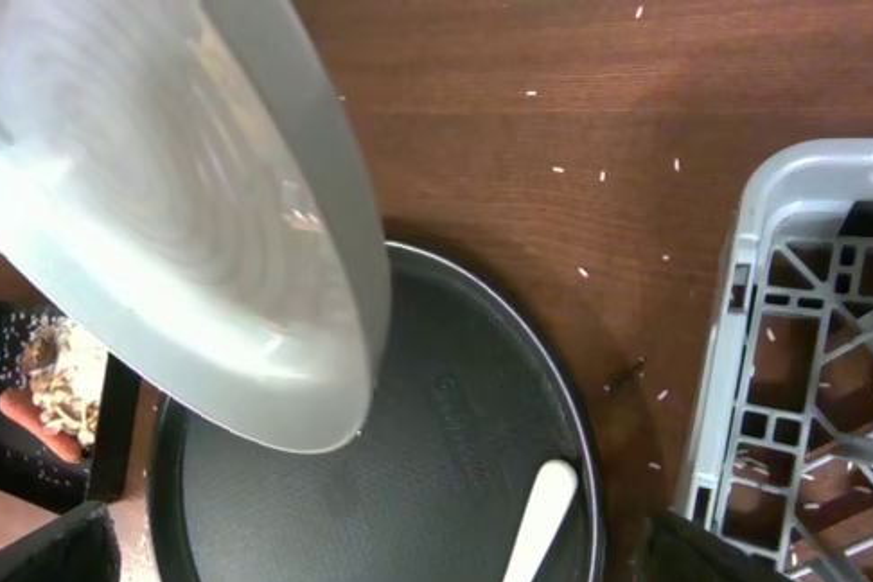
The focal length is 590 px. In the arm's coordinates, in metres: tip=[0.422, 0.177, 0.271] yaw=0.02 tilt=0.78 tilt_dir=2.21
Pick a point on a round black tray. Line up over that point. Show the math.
Round black tray: at (335, 548)
Where the gripper would land: (611, 461)
Error right in the picture ≈ -0.185 m
Error up in the picture ≈ -0.065 m
Picture right, in the arm's axes = (cos(yaw), sin(yaw)) = (cos(0.02), sin(0.02)) = (1.000, 0.020)
Picture up, in the arm's axes = (-sin(yaw), cos(yaw)) = (-0.020, 1.000)
Move = error right × picture right + error up × picture up = -0.185 × (1.000, 0.020) + (-0.065) × (-0.020, 1.000) = (-0.184, -0.069) m
Goal = tip + move = (0.422, 0.177) + (-0.184, -0.069) = (0.238, 0.108) m
Distance to move = √((-0.184)² + (-0.069)²) = 0.197 m
Lined up before the move (within 0.02 m)? 0.197 ≥ 0.02, so no
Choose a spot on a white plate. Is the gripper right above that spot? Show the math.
White plate: at (167, 194)
Where the gripper would land: (611, 461)
Error right in the picture ≈ -0.072 m
Error up in the picture ≈ 0.079 m
Picture right, in the arm's axes = (cos(yaw), sin(yaw)) = (cos(0.02), sin(0.02)) = (1.000, 0.020)
Picture up, in the arm's axes = (-sin(yaw), cos(yaw)) = (-0.020, 1.000)
Move = error right × picture right + error up × picture up = -0.072 × (1.000, 0.020) + 0.079 × (-0.020, 1.000) = (-0.074, 0.078) m
Goal = tip + move = (0.422, 0.177) + (-0.074, 0.078) = (0.348, 0.255) m
Distance to move = √((-0.074)² + 0.078²) = 0.108 m
Lined up (within 0.02 m)? 0.108 ≥ 0.02, so no
